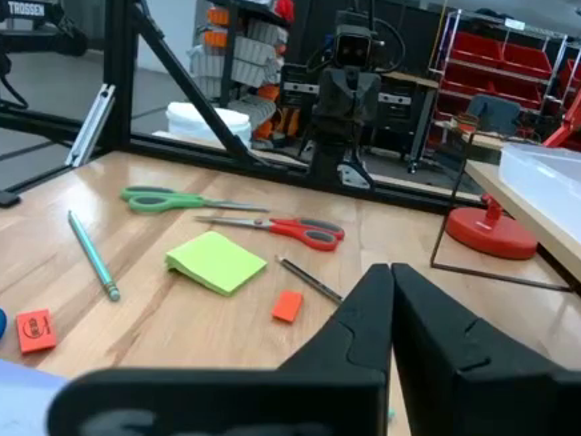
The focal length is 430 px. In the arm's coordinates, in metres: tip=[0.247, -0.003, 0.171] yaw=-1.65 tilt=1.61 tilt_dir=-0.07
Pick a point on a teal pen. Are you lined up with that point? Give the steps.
Teal pen: pixel (111, 290)
Spot straight below the gripper: below the image
Error right in the image ≈ -0.182 m
Error up in the image ≈ 0.230 m
Image right, in the arm's axes = (cos(yaw), sin(yaw)) = (cos(-1.65), sin(-1.65)) = (-0.079, -0.997)
Image up, in the arm's axes = (-sin(yaw), cos(yaw)) = (0.997, -0.079)
Move = error right * image right + error up * image up = -0.182 * (-0.079, -0.997) + 0.230 * (0.997, -0.079) = (0.244, 0.163) m
Target = tip + move = (0.247, -0.003) + (0.244, 0.163) = (0.491, 0.160) m
Length of the move = sqrt(0.244^2 + 0.163^2) = 0.293 m
Lined up (within 0.02 m)? 0.293 >= 0.02, so no
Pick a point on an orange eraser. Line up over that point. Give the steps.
Orange eraser: pixel (37, 338)
Spot straight below the gripper: below the image
Error right in the image ≈ -0.197 m
Error up in the image ≈ 0.159 m
Image right, in the arm's axes = (cos(yaw), sin(yaw)) = (cos(-1.65), sin(-1.65)) = (-0.079, -0.997)
Image up, in the arm's axes = (-sin(yaw), cos(yaw)) = (0.997, -0.079)
Move = error right * image right + error up * image up = -0.197 * (-0.079, -0.997) + 0.159 * (0.997, -0.079) = (0.174, 0.184) m
Target = tip + move = (0.247, -0.003) + (0.174, 0.184) = (0.421, 0.181) m
Length of the move = sqrt(0.174^2 + 0.184^2) = 0.253 m
Lined up before the move (within 0.02 m)? 0.253 >= 0.02, so no
